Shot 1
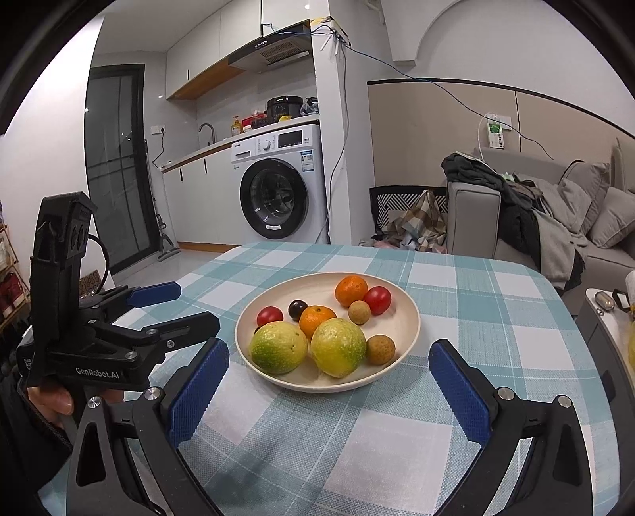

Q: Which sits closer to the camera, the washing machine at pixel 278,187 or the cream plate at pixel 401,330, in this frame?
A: the cream plate
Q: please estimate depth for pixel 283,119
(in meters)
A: 1.23 m
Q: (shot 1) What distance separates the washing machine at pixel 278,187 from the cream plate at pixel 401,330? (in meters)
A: 1.52 m
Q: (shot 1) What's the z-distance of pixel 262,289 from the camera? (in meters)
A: 0.37 m
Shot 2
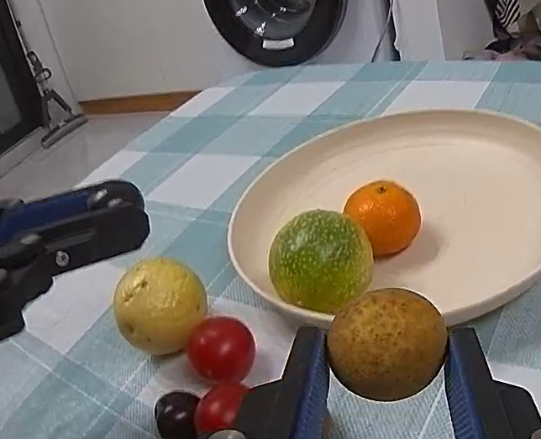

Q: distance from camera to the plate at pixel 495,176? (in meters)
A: 0.29 m
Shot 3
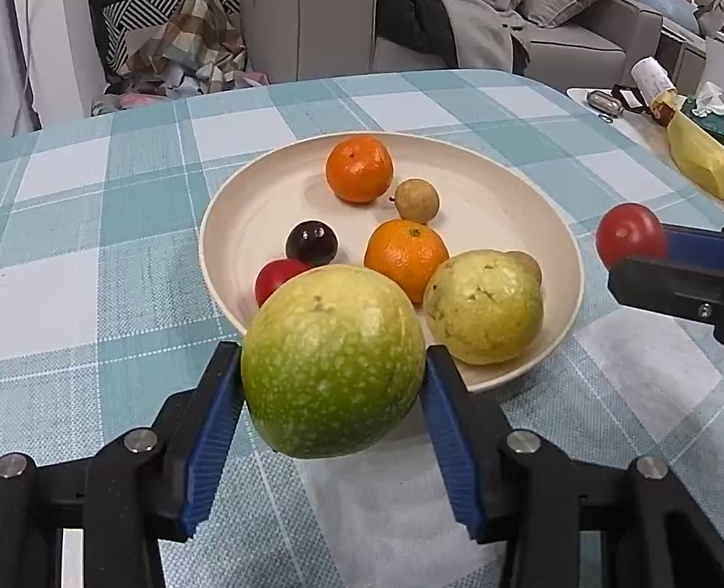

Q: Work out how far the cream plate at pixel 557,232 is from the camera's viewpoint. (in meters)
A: 0.24 m
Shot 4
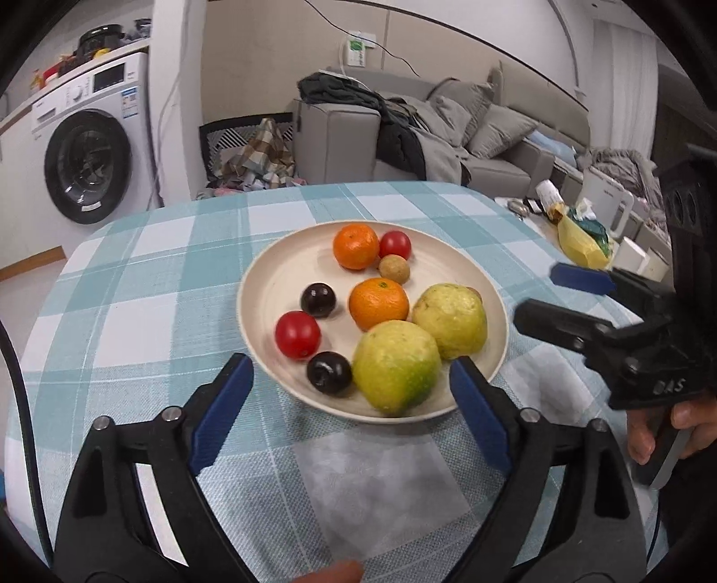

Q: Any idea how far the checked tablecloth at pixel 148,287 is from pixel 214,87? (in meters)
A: 1.47 m
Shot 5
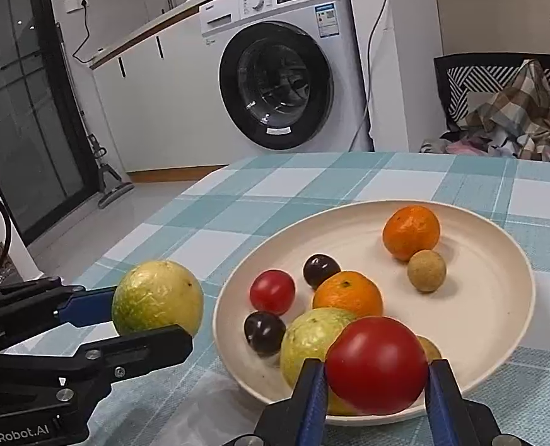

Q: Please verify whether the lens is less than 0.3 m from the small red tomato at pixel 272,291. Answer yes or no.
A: yes
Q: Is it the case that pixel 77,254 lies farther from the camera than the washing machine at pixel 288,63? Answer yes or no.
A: yes
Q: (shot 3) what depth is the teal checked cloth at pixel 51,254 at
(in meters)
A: 0.22 m
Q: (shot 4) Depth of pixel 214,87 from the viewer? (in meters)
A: 1.08 m
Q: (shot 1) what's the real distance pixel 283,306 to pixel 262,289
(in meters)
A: 0.08 m
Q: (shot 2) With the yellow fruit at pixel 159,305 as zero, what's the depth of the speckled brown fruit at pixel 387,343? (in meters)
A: -0.13 m
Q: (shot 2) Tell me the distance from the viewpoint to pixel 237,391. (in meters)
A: 0.20 m
